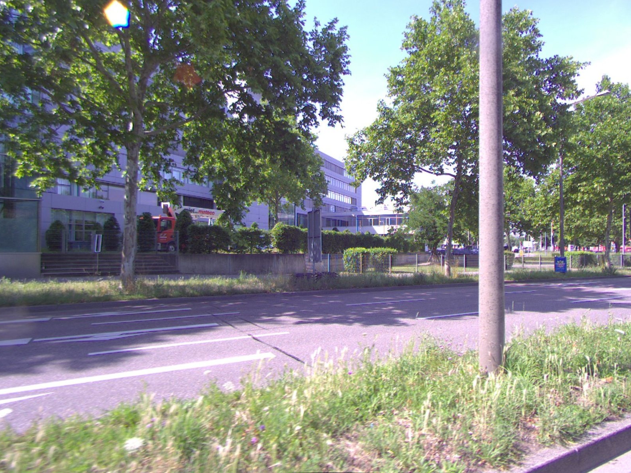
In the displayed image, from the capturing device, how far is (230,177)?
15.7 meters

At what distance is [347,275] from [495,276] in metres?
12.3

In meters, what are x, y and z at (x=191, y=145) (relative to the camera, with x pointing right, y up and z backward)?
(-5.25, 3.69, -16.77)

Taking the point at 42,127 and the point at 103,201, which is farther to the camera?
the point at 103,201

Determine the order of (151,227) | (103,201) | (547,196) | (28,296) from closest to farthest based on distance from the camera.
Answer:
(28,296) → (151,227) → (547,196) → (103,201)

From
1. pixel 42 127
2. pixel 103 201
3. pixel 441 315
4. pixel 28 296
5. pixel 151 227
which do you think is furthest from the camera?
pixel 103 201

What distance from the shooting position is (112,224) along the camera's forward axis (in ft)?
87.8

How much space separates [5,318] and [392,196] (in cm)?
1730

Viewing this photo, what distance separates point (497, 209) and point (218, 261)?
69.5ft

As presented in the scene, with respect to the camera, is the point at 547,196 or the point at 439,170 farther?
the point at 547,196

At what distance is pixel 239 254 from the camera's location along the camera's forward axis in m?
23.9

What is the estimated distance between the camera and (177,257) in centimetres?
2223

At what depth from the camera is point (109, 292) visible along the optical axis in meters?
11.8

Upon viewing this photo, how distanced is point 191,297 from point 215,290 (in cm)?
82

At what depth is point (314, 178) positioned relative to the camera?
37.5 metres

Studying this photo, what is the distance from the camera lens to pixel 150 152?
16.4 m

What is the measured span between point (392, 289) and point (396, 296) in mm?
2066

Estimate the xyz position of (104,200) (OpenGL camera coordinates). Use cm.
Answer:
(-2197, 365, -4180)

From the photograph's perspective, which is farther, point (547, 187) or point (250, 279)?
point (547, 187)

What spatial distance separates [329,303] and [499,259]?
7543 mm

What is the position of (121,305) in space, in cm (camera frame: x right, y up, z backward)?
(-528, -182, -1088)

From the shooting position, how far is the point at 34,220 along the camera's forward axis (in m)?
19.4

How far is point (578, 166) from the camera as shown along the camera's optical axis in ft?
86.6
